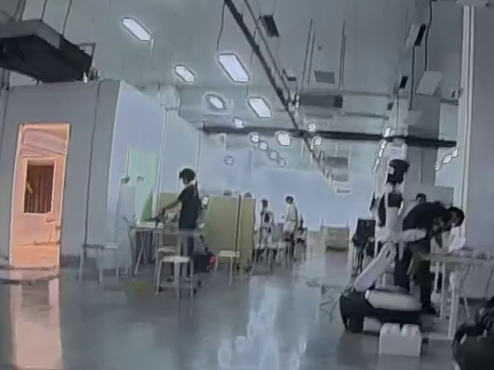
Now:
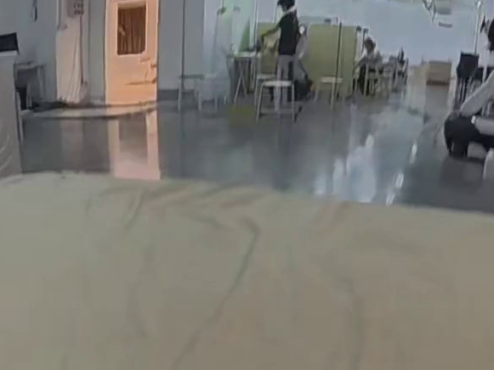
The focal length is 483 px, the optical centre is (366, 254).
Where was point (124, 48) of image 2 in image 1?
[30, 206]
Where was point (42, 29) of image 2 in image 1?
out of view
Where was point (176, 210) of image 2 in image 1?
out of view
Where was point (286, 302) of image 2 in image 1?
out of view
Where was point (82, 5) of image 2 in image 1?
out of view
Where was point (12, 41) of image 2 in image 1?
out of view
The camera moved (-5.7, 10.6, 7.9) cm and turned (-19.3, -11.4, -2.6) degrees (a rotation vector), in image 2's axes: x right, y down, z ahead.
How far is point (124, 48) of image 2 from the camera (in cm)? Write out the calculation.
Match in image 1: (30, 206)
Lens distortion: too large to triangulate
Estimated depth ≈ 655.3 cm
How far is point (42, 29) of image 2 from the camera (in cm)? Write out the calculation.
Match in image 1: out of view, so can't triangulate
Estimated depth ≈ 565.5 cm
